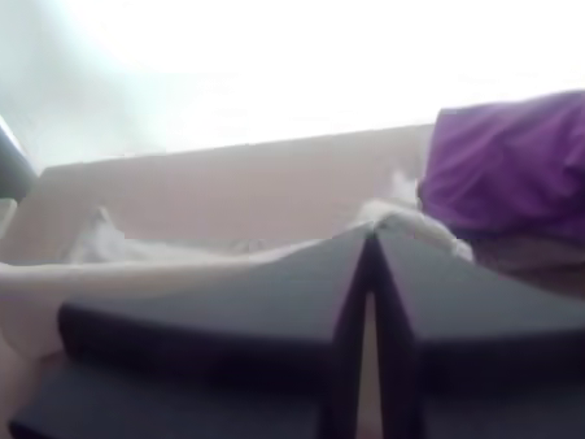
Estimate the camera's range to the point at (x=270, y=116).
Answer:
79.1 cm
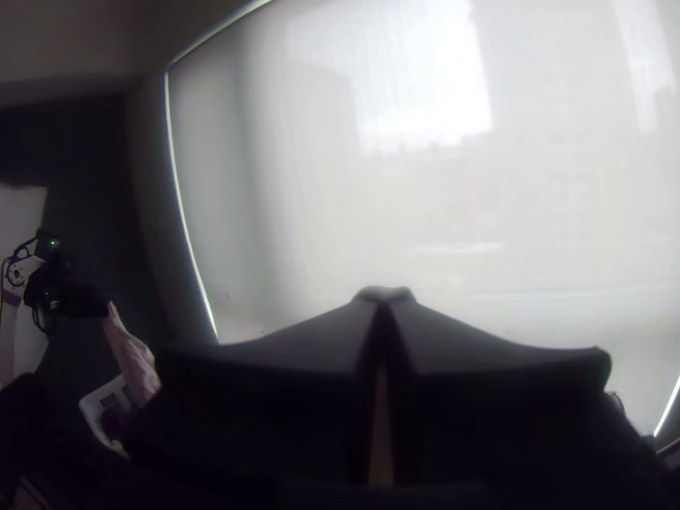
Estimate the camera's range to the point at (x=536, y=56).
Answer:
51.7 cm
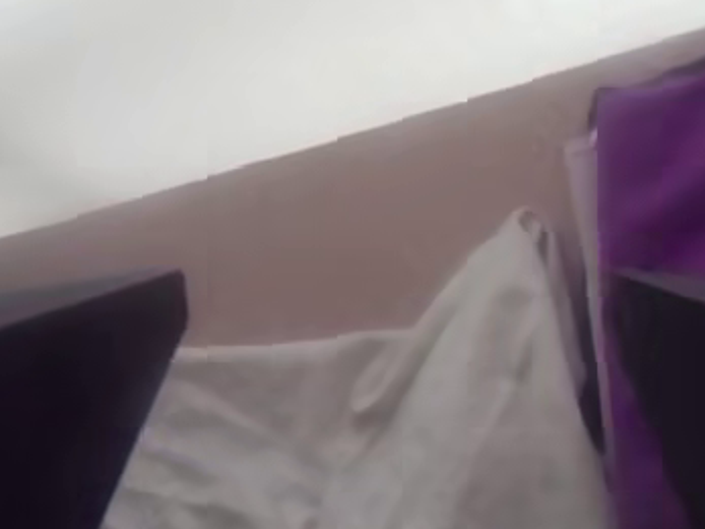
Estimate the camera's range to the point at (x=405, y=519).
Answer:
33.3 cm
